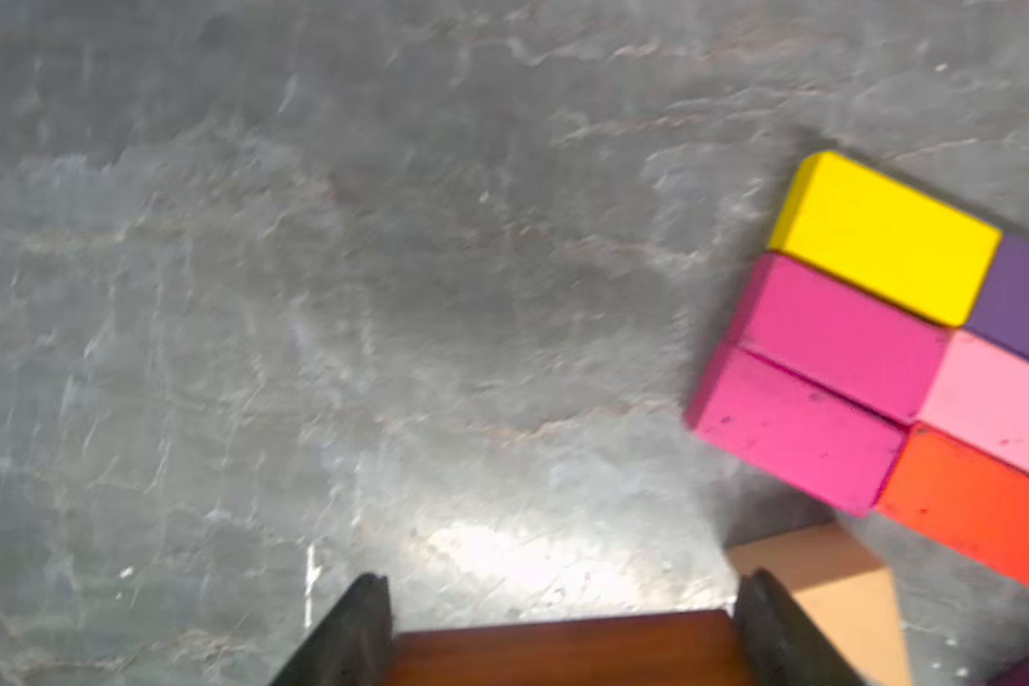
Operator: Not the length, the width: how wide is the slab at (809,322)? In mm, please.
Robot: ~29 mm
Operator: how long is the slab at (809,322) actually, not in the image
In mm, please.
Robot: ~63 mm
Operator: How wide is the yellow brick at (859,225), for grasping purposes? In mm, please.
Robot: ~32 mm
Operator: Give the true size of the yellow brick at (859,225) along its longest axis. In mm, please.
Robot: ~64 mm
